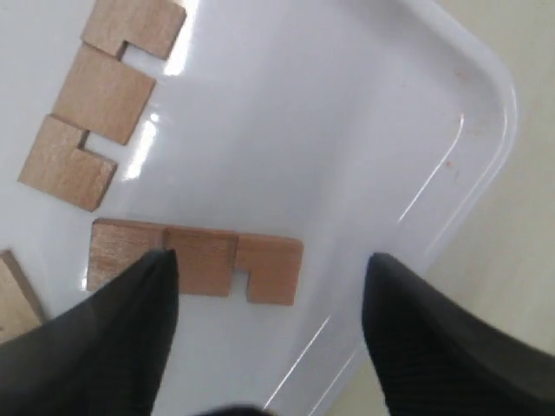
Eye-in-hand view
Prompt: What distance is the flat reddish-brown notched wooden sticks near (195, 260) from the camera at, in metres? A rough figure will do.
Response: 0.16 metres

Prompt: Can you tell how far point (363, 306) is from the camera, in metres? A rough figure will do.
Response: 0.12 metres

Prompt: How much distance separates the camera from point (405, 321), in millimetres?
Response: 91 millimetres

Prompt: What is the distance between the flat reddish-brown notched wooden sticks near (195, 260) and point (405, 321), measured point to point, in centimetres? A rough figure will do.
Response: 9 centimetres

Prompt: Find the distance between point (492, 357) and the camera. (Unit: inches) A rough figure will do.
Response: 3 inches

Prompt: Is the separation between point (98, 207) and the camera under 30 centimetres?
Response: Yes

